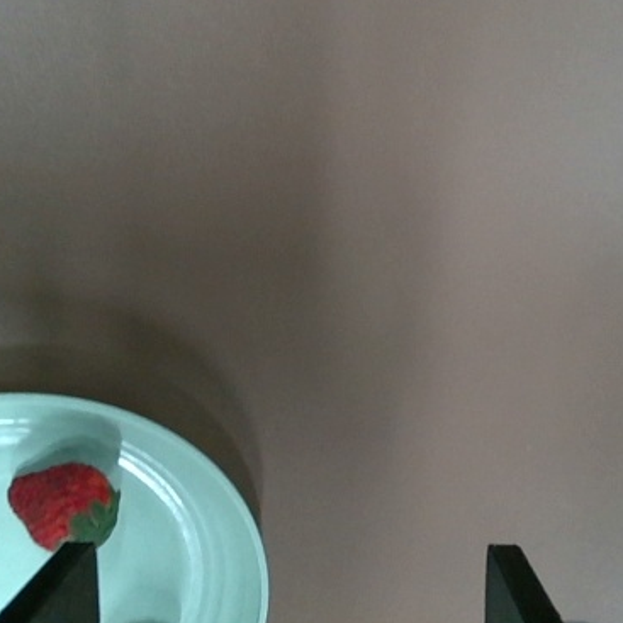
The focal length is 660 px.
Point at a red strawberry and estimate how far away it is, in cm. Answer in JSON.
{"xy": [65, 501], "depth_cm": 23.0}
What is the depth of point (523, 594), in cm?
12.5
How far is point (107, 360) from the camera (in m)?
0.25
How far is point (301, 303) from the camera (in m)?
0.28
